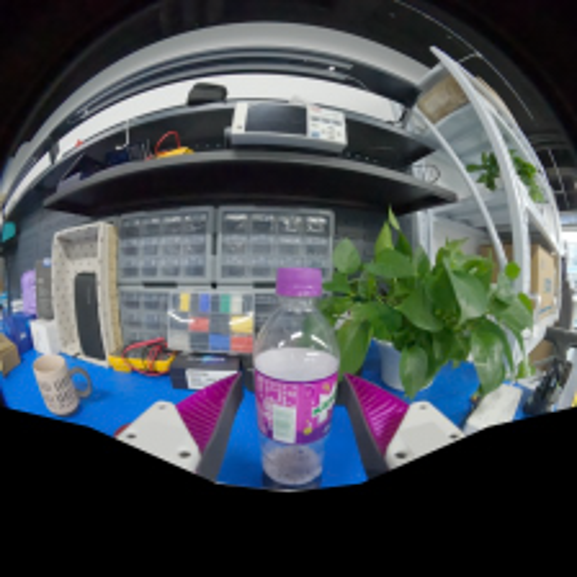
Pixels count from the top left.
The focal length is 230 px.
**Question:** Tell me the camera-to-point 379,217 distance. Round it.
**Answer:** ~25 inches

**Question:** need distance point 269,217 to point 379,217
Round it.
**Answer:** ~14 inches

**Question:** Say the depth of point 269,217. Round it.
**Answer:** ~23 inches

